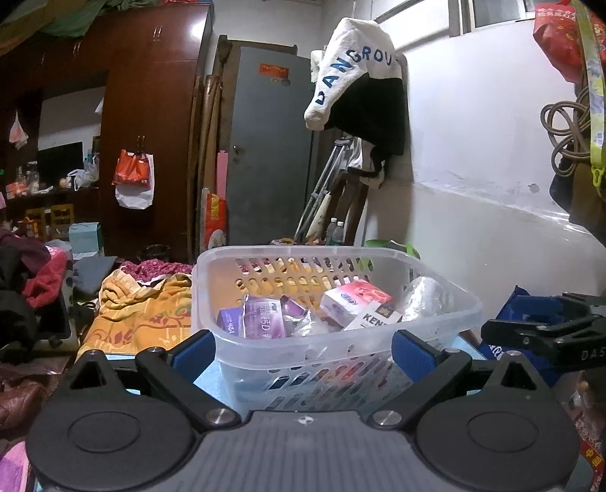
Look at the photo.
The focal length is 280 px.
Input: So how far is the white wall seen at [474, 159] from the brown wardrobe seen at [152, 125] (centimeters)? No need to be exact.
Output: 211 centimeters.
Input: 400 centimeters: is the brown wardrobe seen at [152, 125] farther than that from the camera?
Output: No.
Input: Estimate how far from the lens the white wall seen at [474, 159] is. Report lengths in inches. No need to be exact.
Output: 31 inches.
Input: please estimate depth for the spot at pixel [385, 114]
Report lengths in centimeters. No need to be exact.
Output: 108 centimeters.
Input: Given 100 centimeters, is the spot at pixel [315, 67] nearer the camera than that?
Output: No.
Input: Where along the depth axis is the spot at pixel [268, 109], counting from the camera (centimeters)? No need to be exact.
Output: 222 centimeters.
